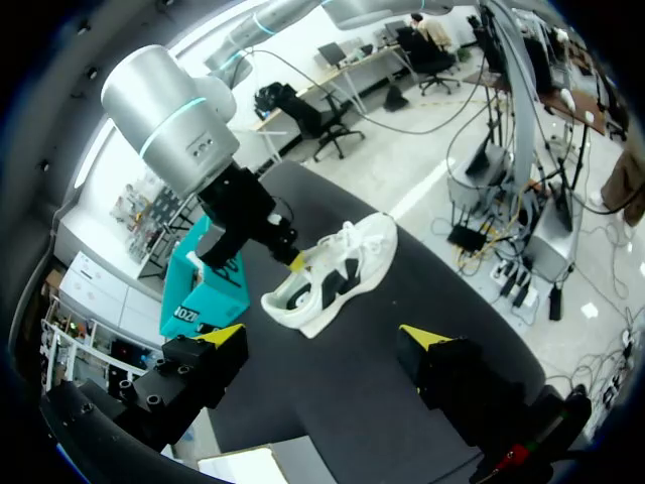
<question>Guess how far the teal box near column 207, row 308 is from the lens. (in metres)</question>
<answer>0.480 metres</answer>
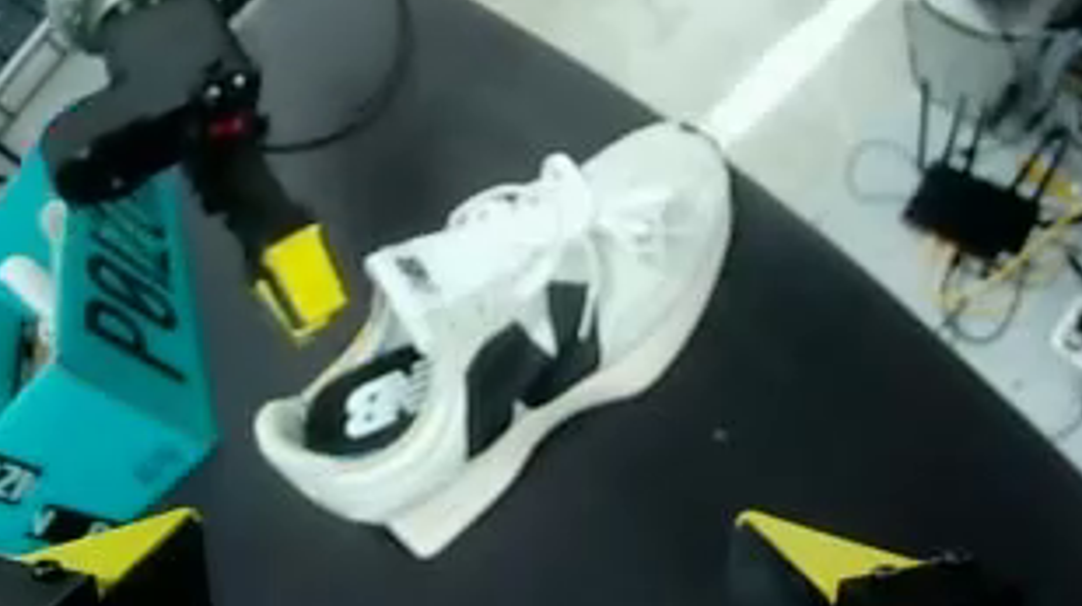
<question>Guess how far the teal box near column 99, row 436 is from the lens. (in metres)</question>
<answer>0.485 metres</answer>
